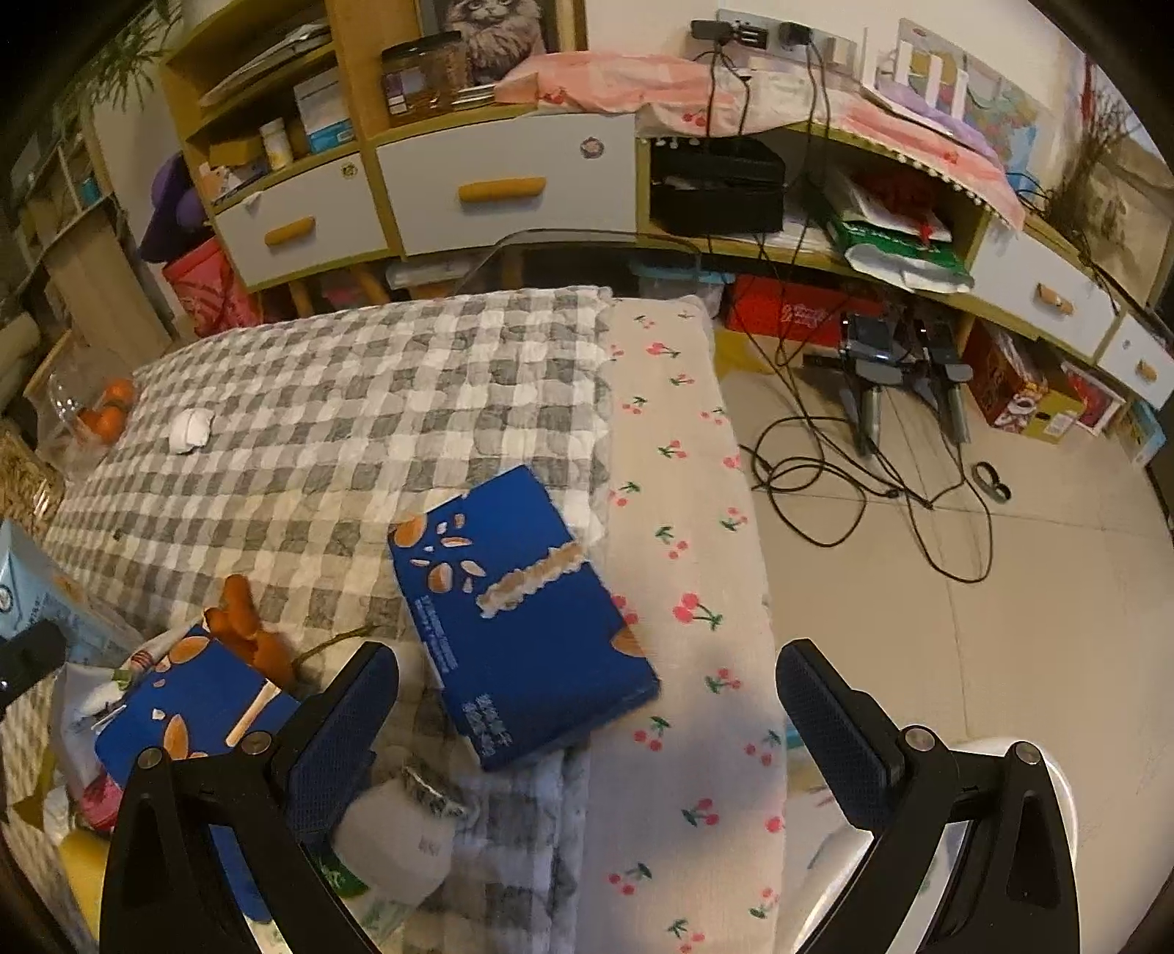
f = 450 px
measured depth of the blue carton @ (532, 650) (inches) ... 5
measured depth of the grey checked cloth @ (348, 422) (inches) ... 9
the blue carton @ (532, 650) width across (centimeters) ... 6
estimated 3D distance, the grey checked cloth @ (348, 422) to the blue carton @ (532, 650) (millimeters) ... 173
